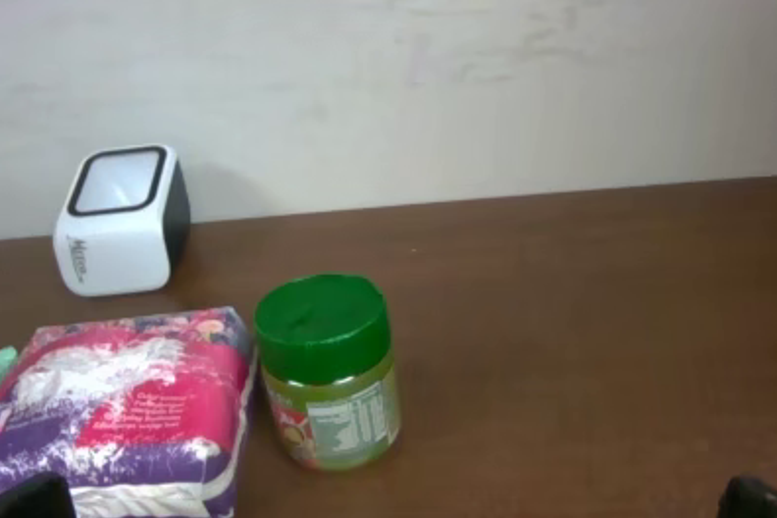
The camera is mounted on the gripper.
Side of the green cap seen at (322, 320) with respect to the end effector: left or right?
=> left
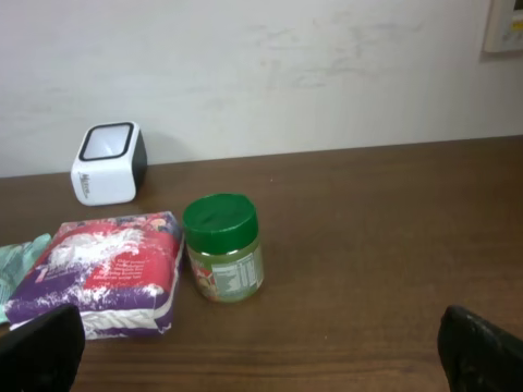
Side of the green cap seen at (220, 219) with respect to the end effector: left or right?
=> left
